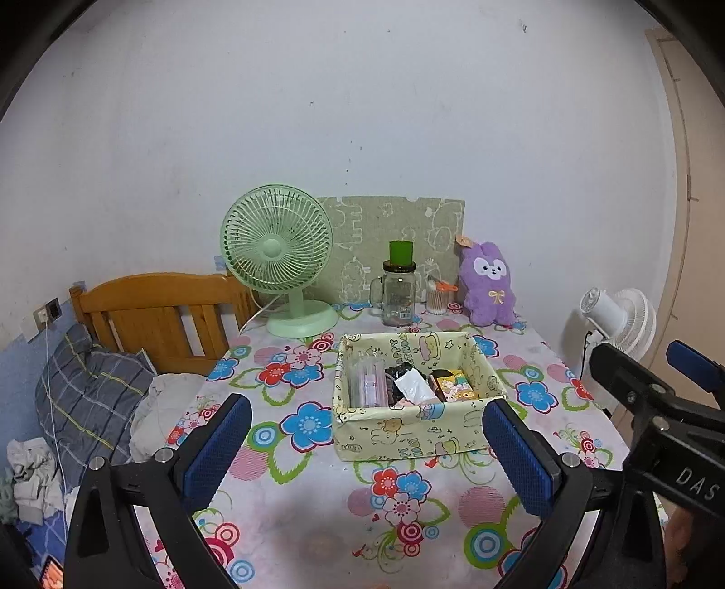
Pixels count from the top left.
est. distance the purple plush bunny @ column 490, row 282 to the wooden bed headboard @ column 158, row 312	98.8 cm
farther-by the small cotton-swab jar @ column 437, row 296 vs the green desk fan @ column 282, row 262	18.6 cm
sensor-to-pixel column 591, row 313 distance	61.4 cm
